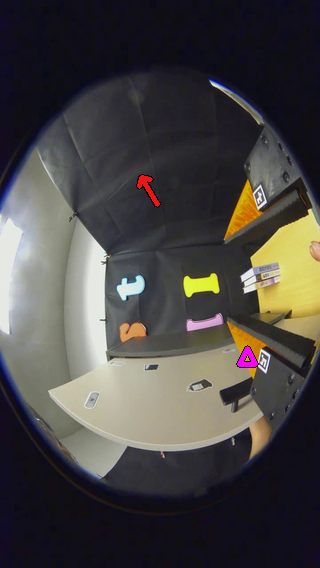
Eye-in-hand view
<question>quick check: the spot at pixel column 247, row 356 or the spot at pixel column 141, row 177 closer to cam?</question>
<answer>spot at pixel column 247, row 356</answer>
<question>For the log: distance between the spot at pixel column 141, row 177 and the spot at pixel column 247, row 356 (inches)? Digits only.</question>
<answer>30.4</answer>
